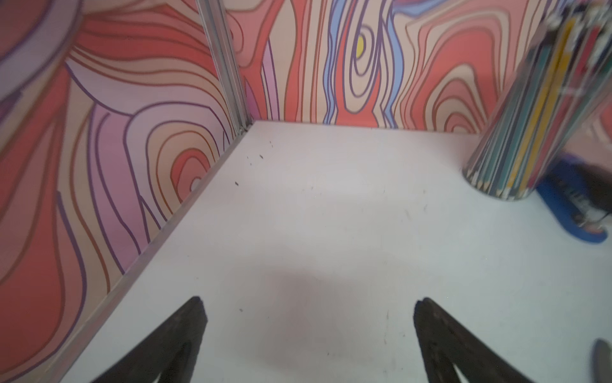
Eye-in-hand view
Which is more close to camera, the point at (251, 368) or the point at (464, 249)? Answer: The point at (251, 368).
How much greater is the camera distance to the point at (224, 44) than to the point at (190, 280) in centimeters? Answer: 17.9 centimetres.
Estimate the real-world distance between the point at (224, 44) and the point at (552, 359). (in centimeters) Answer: 59.3 centimetres.
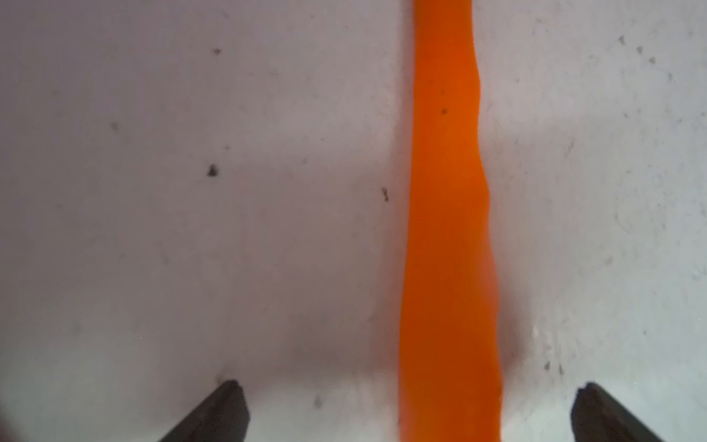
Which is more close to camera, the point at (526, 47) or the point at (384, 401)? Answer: The point at (526, 47).
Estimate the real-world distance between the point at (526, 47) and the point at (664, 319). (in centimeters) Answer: 9.3 centimetres.
